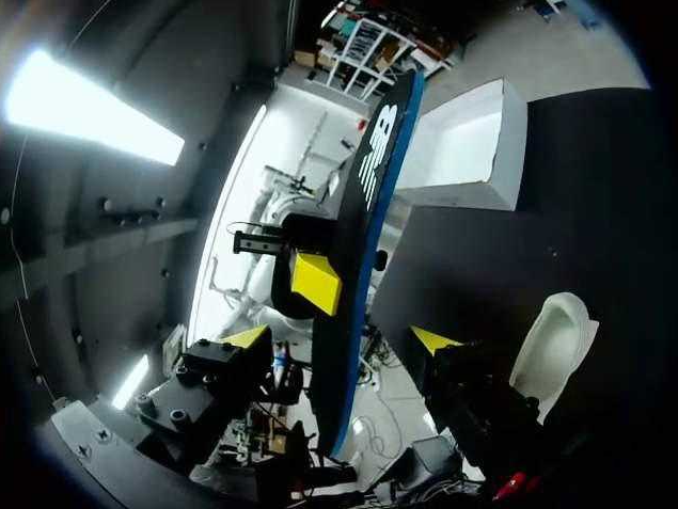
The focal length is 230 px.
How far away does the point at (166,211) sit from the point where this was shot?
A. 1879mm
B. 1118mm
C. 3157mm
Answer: C.
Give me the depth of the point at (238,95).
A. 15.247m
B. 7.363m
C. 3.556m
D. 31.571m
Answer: C.
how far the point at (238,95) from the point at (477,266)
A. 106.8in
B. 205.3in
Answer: B.
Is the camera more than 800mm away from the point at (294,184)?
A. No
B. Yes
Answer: B.
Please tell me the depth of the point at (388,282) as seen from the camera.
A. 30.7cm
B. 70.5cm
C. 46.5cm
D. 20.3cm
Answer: B.
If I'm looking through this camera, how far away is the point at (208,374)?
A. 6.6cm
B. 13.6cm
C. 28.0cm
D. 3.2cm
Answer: A.
